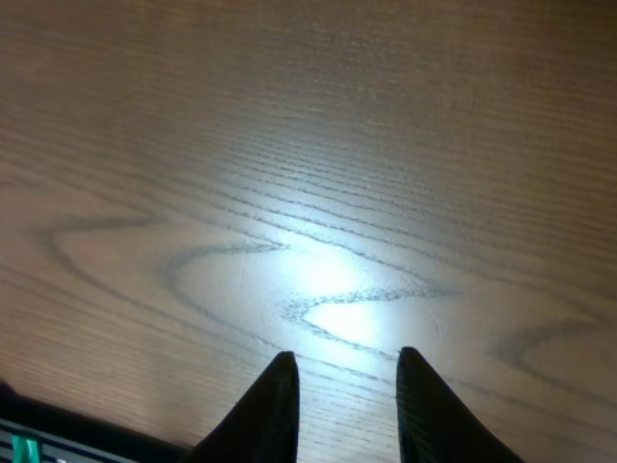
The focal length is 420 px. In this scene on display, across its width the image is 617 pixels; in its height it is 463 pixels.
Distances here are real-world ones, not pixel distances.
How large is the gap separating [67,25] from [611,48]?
298 millimetres

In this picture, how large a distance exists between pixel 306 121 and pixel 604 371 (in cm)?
23.6

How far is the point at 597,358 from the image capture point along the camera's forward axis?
0.24m

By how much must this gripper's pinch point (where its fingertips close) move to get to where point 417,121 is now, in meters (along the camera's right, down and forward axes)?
(0.051, -0.094, 0.128)

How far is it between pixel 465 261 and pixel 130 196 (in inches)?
8.64

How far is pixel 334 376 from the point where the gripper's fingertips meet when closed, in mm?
210

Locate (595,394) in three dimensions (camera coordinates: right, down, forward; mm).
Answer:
(181, 103, 247)

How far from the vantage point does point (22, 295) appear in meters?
0.34

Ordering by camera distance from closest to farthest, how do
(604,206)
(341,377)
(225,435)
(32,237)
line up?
(225,435) → (604,206) → (341,377) → (32,237)

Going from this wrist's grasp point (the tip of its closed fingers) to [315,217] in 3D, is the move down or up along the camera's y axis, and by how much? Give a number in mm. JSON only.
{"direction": "up", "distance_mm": 43}

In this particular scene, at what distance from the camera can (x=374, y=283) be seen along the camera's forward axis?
261 millimetres

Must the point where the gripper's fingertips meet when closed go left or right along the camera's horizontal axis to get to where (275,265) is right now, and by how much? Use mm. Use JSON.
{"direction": "left", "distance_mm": 29}

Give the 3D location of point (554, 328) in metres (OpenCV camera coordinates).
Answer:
(0.149, 0.059, 0.240)

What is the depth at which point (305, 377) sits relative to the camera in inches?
11.83

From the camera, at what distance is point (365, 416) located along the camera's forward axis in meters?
0.30

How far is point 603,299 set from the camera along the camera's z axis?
0.23m

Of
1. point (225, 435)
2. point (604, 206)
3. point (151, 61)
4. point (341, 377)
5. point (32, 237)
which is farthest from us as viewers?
point (32, 237)

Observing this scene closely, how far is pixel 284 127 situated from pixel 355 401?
0.20 meters

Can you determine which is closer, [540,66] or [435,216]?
[540,66]

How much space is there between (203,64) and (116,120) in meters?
0.07

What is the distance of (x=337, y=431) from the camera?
12.21 inches

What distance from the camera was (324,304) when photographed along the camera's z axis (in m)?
0.28

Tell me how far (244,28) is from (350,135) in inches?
3.20

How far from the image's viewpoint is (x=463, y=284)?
246 mm

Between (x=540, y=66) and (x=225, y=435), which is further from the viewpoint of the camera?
(x=540, y=66)

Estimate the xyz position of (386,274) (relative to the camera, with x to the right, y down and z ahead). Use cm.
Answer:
(4.9, 2.7, 25.7)
